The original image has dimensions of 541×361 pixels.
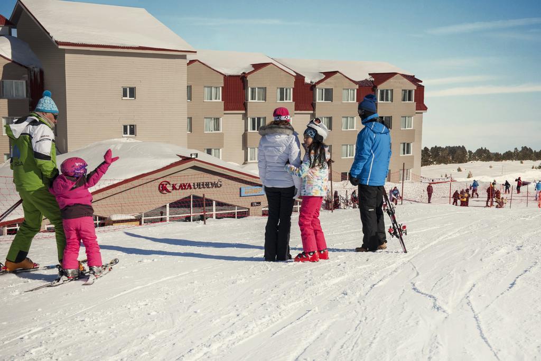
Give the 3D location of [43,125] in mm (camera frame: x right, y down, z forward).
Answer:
(-2606, -636, 5926)

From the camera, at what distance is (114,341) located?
161 inches

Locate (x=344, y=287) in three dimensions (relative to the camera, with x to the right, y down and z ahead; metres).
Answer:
(0.76, 1.09, 5.27)

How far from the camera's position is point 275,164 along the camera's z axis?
261 inches

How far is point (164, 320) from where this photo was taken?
4.54 metres

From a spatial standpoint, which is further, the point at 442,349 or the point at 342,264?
the point at 342,264

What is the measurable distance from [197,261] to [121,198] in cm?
1510

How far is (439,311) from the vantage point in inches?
175

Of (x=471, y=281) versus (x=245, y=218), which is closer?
(x=471, y=281)

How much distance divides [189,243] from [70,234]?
2.95 metres

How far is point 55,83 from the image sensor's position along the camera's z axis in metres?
30.0

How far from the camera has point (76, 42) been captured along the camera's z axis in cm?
2859

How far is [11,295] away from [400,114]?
1619 inches

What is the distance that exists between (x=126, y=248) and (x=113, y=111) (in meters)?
24.2

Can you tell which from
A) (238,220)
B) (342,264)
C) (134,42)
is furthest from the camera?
(134,42)

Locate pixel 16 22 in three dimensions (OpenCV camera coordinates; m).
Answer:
(-17.22, -10.68, 35.09)

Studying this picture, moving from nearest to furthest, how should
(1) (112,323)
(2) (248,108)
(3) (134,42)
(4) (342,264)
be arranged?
(1) (112,323), (4) (342,264), (3) (134,42), (2) (248,108)

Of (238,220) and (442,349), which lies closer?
(442,349)

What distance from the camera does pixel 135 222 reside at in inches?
785

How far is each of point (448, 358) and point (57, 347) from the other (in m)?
2.92

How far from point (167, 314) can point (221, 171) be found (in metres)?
19.5

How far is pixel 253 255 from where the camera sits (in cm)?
738

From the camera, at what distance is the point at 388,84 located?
42500 mm
